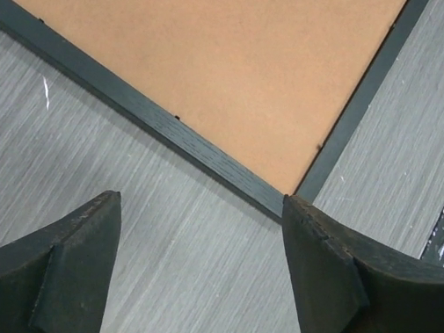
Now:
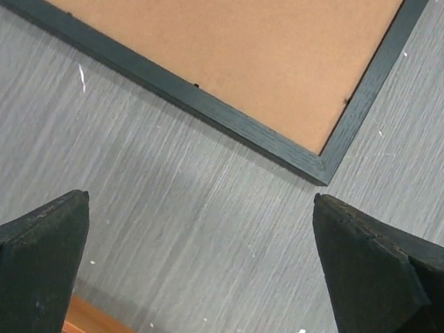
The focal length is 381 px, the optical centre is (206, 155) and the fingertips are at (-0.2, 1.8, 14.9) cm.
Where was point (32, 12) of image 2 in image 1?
out of view
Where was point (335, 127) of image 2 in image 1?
[308, 172]
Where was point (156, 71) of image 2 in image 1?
[134, 97]
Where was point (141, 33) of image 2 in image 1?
[122, 54]
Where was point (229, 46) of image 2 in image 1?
[212, 79]
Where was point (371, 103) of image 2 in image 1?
[341, 151]
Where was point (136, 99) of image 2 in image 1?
[107, 123]
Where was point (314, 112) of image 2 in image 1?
[289, 155]
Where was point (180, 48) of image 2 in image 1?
[162, 76]
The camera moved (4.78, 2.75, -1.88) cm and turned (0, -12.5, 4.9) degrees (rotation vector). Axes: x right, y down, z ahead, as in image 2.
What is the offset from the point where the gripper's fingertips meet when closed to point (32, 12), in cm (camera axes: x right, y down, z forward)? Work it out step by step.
Match in image 1: out of view, so can't triangulate
Estimated depth ≈ 31.7 cm
Right of the camera ≈ -14.6 cm
Down from the camera ≈ -12.0 cm
From the fingertips = (right, down, depth) - fingertips = (-14.6, -12.0, 31.7) - (-0.2, 1.8, 14.9) = (-14.4, -13.8, 16.8) cm
Between the fingers? no
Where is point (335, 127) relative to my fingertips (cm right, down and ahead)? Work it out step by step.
Match in image 1: (308, 172)
Lens distortion: small
With the camera's turn undone = (308, 172) rotated by (0, 12.5, -4.9) degrees = (405, 160)
Parallax in x = 405 - 335 = 70 px
Pixels from centre = 405 - 206 = 199 px
Depth = (focal length · move right - pixels from centre · move ahead) / parallax = (381 · 4.78 - 199 · (-1.88)) / 70 = (1821.18 - (-374.12)) / 70 = 2195.3 / 70 = 31.4 cm
Right of the camera = (x - centre x) · depth / focal length = (335 - 206) · 31.4 / 381 = 10.6 cm
Down from the camera = (y - centre y) · depth / focal length = (127 - 155) · 31.4 / 381 = -2.3 cm
From the fingertips = (right, down, depth) - fingertips = (10.6, -2.3, 31.4) - (-0.2, 1.8, 14.9) = (10.8, -4.1, 16.5) cm
Between the fingers? no
